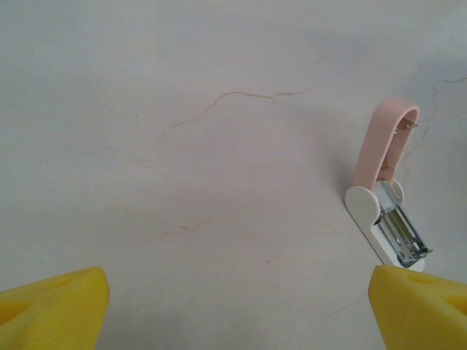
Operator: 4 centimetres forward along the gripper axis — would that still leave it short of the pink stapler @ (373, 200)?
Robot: Yep.
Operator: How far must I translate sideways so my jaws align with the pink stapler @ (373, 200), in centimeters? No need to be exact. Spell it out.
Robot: Eight centimetres right.
